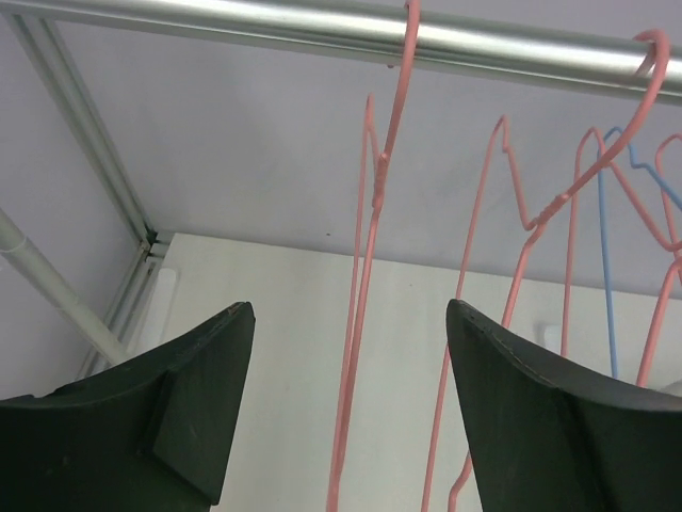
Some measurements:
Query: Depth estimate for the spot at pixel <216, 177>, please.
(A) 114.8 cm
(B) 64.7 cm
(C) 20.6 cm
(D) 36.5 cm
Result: (B)
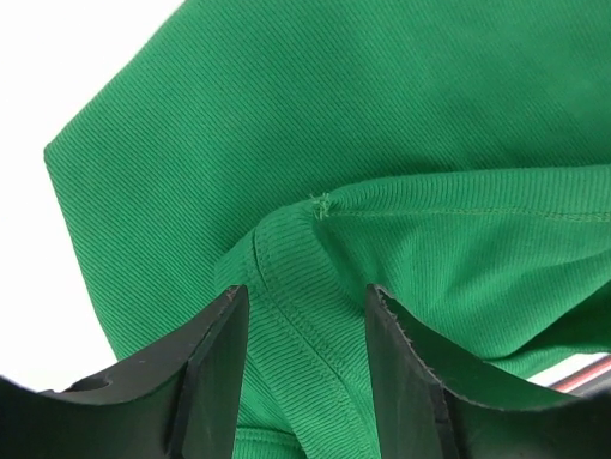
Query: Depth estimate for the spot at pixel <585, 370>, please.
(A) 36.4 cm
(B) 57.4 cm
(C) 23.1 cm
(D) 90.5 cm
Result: (C)
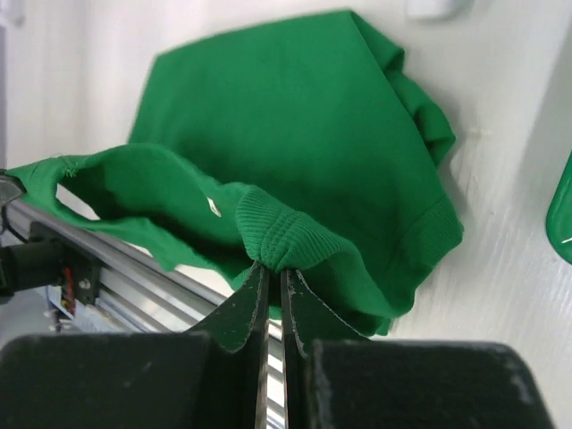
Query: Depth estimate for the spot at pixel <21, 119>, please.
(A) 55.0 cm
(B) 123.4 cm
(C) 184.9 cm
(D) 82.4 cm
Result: (A)
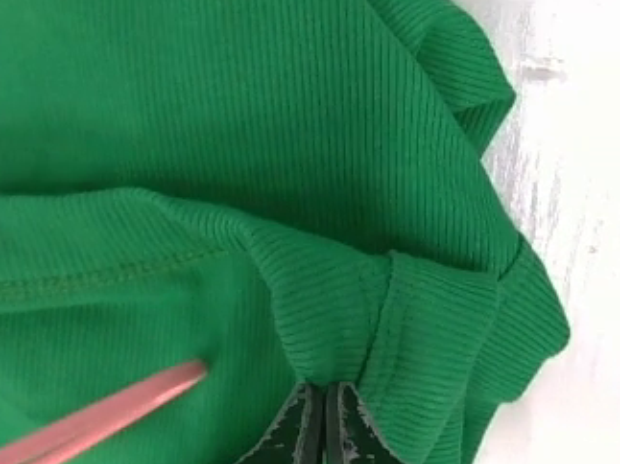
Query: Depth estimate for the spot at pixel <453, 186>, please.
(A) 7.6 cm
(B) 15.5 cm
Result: (B)
